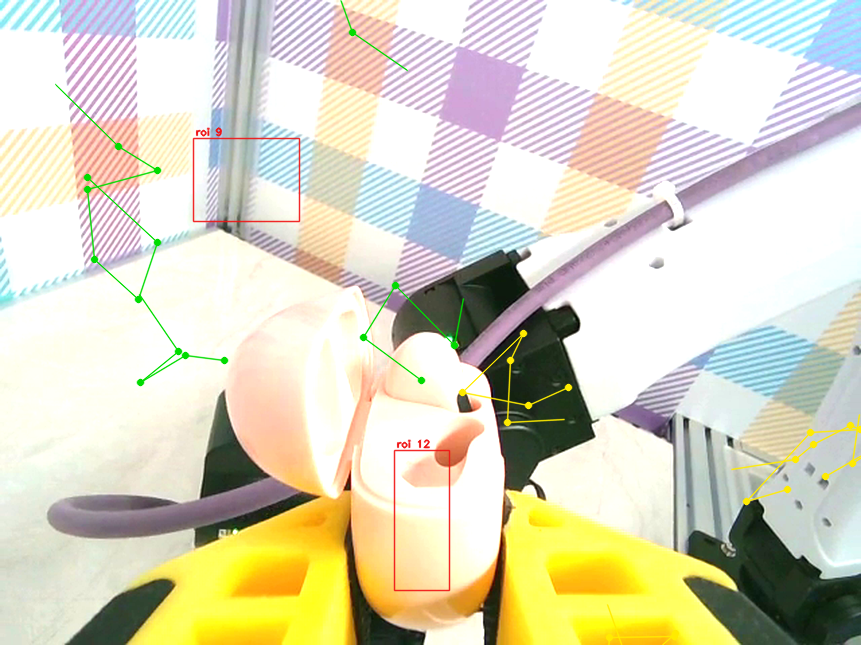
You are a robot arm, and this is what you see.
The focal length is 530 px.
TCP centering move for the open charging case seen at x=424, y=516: Left 0.1 centimeters, then up 2.3 centimeters.
